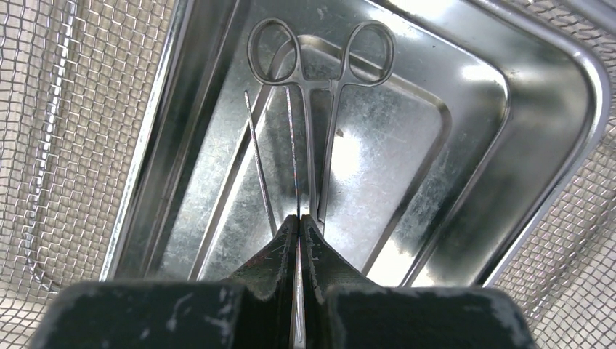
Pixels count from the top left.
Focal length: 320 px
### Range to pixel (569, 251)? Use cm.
Roughly 19.6 cm.

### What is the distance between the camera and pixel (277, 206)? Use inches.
It's roughly 6.7 in from the lens.

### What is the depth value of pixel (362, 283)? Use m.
The depth is 0.074 m.

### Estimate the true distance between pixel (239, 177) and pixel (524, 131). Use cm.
That's roughly 14.1 cm.

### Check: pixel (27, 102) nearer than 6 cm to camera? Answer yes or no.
No

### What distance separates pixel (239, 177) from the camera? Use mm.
It's roughly 165 mm from the lens.

